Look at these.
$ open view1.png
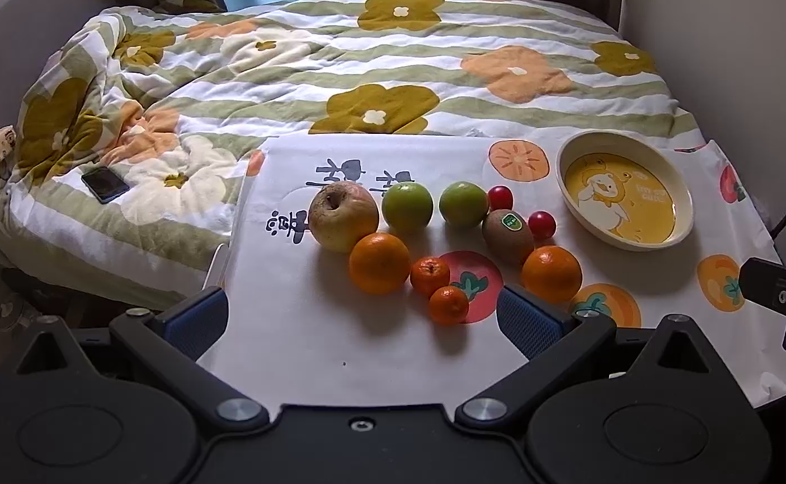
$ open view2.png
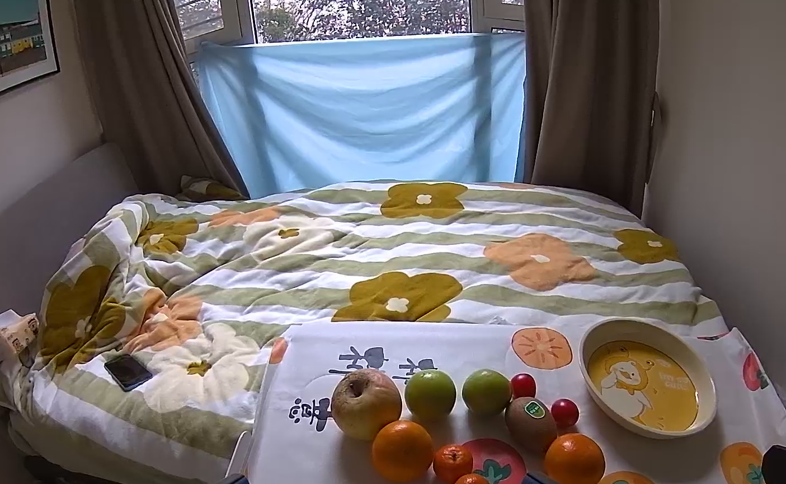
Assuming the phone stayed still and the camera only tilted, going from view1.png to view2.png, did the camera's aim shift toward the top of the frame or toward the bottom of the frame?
toward the top of the frame
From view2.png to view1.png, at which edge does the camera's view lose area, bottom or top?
top
